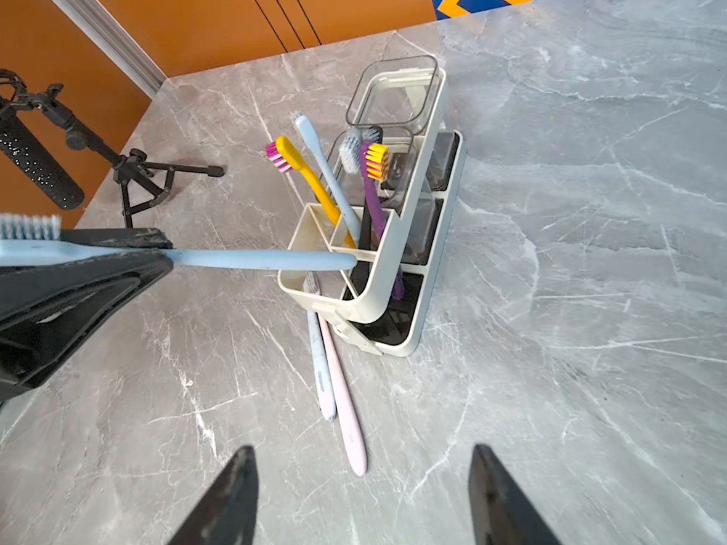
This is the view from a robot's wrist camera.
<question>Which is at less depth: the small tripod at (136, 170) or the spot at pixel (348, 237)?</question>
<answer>the spot at pixel (348, 237)</answer>
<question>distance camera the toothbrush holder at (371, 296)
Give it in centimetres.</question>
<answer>about 28.7 cm</answer>
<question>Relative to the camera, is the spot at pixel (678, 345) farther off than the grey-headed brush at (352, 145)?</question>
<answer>yes</answer>
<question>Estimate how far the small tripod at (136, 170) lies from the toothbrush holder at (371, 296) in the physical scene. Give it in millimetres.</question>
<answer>about 438 mm</answer>
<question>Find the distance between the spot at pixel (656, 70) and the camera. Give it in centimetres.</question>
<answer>about 38.7 cm</answer>
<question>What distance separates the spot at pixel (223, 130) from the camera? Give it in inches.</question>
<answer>about 25.4 in</answer>
